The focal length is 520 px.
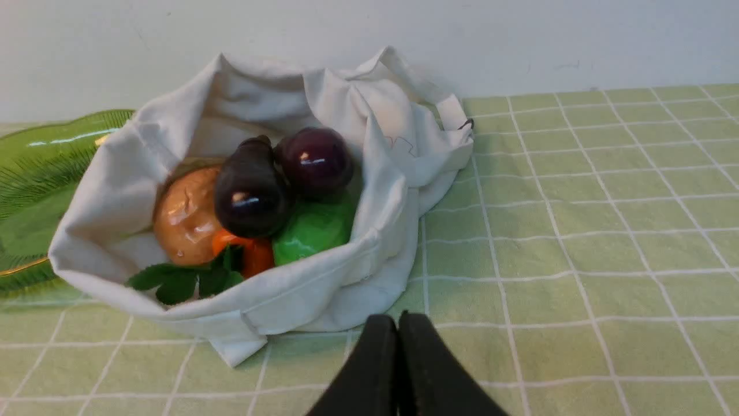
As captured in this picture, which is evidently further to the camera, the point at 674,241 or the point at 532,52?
the point at 532,52

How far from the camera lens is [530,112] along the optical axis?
54.1cm

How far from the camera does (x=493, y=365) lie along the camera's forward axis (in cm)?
30.0

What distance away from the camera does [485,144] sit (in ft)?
1.64

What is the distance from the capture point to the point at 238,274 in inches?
12.39

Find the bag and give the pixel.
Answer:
(340, 289)

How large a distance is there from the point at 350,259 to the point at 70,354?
189 mm

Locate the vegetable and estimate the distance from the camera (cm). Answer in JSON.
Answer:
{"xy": [251, 187], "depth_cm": 29.4}

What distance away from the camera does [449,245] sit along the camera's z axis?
389mm

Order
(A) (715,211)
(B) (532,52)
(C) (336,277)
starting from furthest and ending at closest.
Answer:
(B) (532,52) → (A) (715,211) → (C) (336,277)

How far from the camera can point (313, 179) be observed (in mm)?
326

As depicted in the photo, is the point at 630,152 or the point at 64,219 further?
the point at 630,152

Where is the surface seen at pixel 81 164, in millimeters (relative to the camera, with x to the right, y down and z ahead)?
(-259, -44, 472)

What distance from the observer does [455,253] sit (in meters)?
0.38

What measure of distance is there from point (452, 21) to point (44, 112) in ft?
1.54

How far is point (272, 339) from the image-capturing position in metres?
0.33

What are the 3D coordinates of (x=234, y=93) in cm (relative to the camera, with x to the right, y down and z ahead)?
(-9.8, -8.7, 37.9)

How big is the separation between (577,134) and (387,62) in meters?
0.19

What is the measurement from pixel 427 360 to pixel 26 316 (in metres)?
0.37
